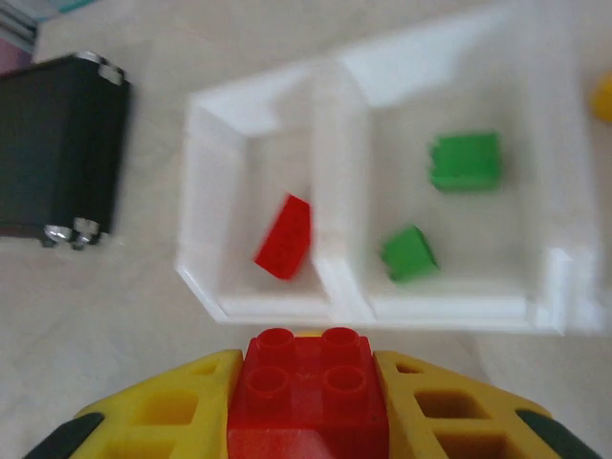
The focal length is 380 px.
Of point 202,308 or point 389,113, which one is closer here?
point 389,113

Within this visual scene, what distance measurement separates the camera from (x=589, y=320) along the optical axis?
7.75 inches

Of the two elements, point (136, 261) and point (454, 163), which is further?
point (136, 261)

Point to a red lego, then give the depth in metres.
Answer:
(308, 383), 0.076 metres

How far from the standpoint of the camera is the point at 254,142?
0.36 metres

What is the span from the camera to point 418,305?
0.762 feet

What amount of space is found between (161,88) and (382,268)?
1.106 feet

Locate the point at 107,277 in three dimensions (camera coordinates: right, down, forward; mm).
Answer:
(-219, 53, 422)

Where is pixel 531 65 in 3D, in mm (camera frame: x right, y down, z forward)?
(120, -87, 195)

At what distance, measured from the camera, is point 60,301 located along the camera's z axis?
45.1cm

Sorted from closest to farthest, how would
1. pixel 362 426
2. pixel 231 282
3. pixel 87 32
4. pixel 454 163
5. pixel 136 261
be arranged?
pixel 362 426 < pixel 454 163 < pixel 231 282 < pixel 136 261 < pixel 87 32

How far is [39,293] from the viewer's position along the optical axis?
0.47 metres

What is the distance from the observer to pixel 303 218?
0.29 meters

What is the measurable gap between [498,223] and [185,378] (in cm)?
24.3

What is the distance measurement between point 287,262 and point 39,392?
370 millimetres

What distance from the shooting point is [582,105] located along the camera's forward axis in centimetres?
24.4

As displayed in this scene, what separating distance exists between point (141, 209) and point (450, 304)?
33.7 centimetres

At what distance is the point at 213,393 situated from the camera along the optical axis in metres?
0.07
